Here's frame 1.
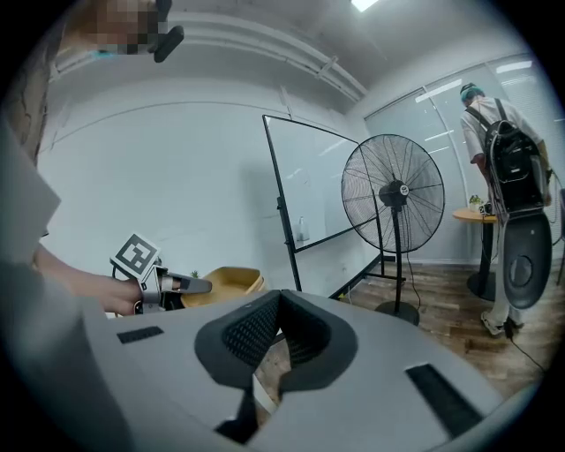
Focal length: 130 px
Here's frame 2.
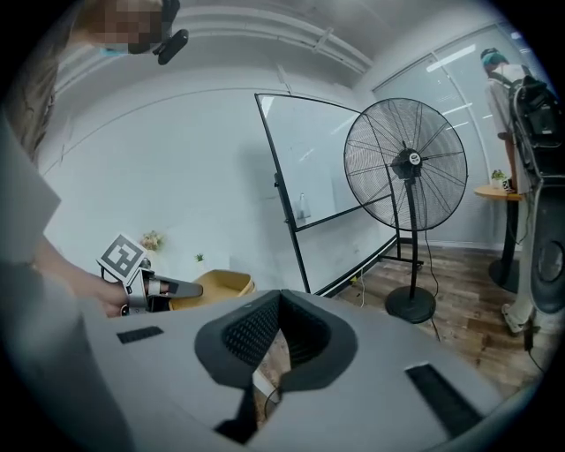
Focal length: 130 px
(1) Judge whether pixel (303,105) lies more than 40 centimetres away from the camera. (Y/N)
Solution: Y
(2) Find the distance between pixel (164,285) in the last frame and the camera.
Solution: 17.2 centimetres
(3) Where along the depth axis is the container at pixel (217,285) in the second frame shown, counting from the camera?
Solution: 26.1 centimetres
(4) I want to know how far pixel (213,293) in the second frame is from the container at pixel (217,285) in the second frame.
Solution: 2.2 centimetres
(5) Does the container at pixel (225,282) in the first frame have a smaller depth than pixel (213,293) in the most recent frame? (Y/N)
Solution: N
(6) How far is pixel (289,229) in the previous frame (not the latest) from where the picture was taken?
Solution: 75.0 centimetres
